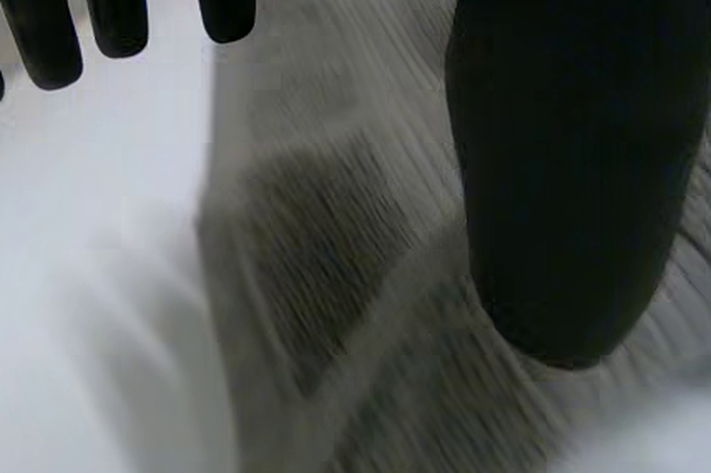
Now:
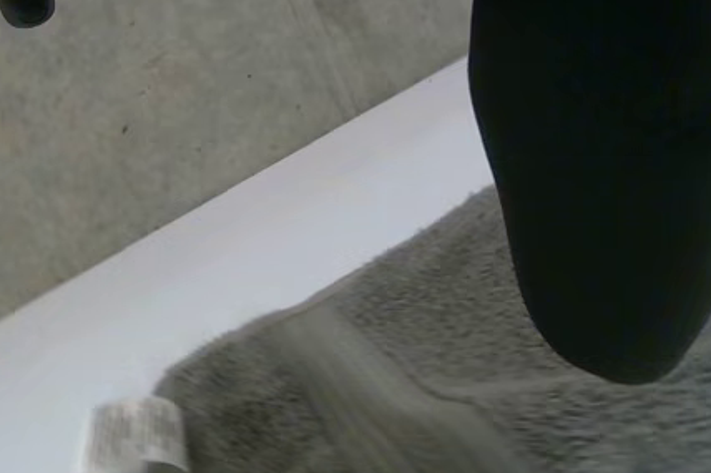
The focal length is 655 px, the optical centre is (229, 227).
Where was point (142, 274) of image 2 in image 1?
out of view
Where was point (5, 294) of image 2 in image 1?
out of view
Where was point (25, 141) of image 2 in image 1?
out of view
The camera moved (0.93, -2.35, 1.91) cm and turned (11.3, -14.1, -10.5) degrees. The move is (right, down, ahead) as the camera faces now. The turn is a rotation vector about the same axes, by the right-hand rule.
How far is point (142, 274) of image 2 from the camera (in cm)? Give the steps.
In image 1: out of view, so can't triangulate
Estimated depth ≈ 55.2 cm
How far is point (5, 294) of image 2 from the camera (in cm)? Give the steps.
In image 1: out of view, so can't triangulate
Estimated depth ≈ 62.6 cm
